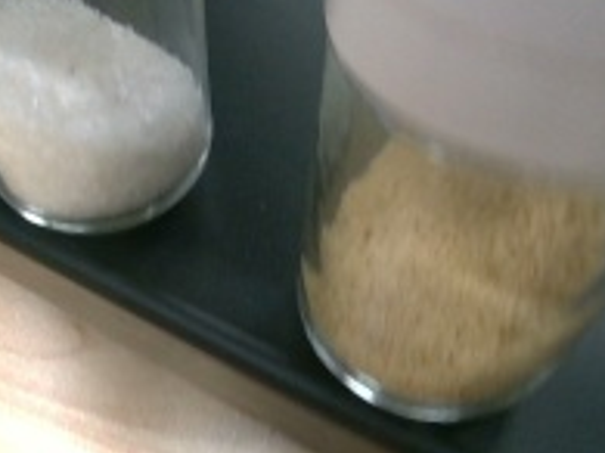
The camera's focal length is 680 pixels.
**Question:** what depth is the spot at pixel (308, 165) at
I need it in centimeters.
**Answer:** Looks like 19.5 centimeters.

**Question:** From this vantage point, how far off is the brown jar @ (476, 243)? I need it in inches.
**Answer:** 4.1 inches from the camera.

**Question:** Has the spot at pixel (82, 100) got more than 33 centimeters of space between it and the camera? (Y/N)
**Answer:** N

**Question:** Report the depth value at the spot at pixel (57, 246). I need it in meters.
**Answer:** The camera is 0.167 meters from the spot at pixel (57, 246).

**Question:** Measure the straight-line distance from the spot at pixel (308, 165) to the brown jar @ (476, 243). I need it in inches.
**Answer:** Somewhere around 3.8 inches.

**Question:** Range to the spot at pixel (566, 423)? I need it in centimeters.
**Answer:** Maybe 14.9 centimeters.

